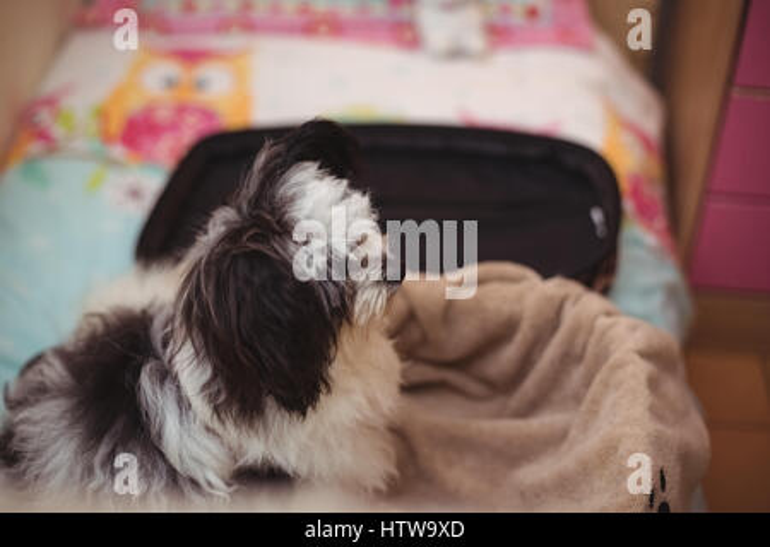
the fleece blanket at pixel (541, 400) depth (from camera):
4.0 feet
the open suitcase range from camera:
4.9 feet
